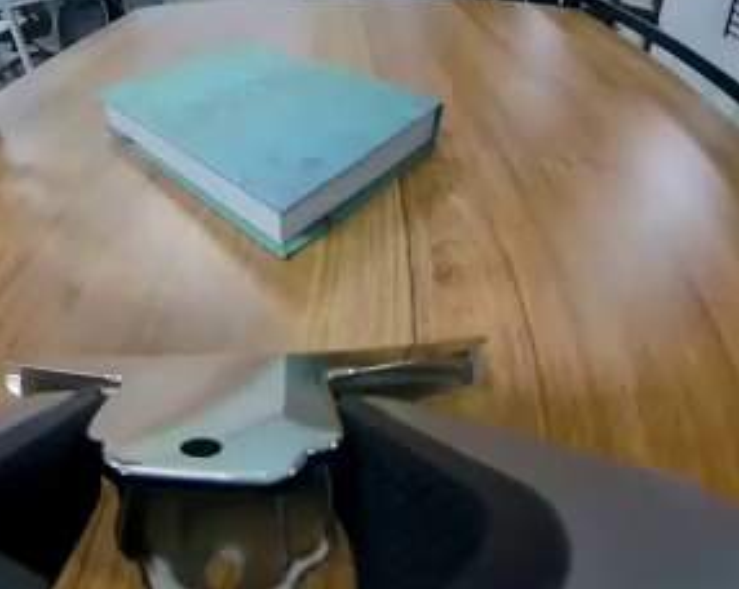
Between the point at 241,412 and the point at 42,339, the one that lies farther from the camera is the point at 42,339.
From the point at 83,551 to the point at 241,412 it is 0.092 meters.
The depth of the point at 89,1 minus the depth of the point at 83,551 comes out to 1.100 meters.
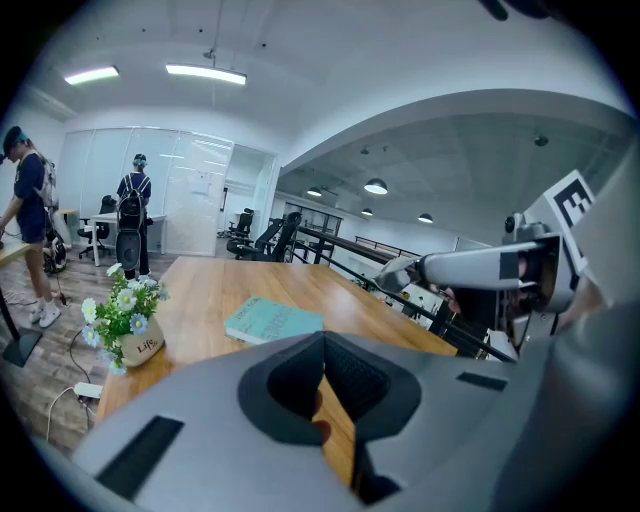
Between the point at 201,161 and the point at 382,156, the one that lies farther from the camera is the point at 382,156.
From the point at 357,223 to the point at 239,136 it is 4.767 meters.
The depth of the point at 357,223 minus the depth of the point at 239,136 comes out to 3.538 meters.
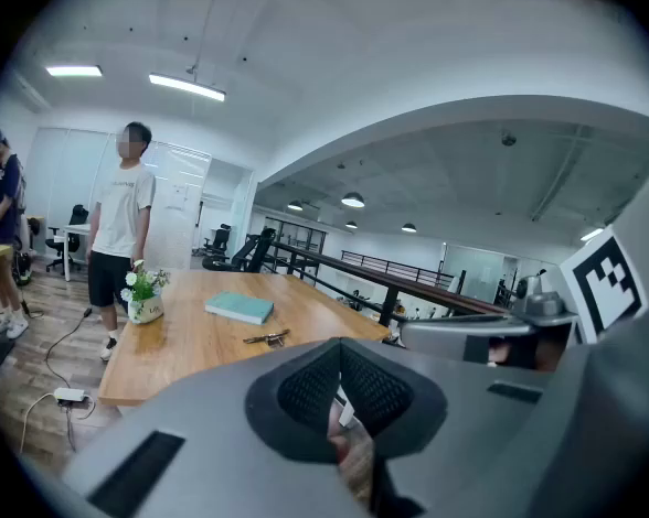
Between the point at 233,312 and the point at 423,208, the one that lies farther from the camera is the point at 423,208.
From the point at 488,222 to the point at 233,312 it is 6.147 meters.
The depth of the point at 389,257 minus the depth of the point at 488,222 comes out to 2.438 meters.
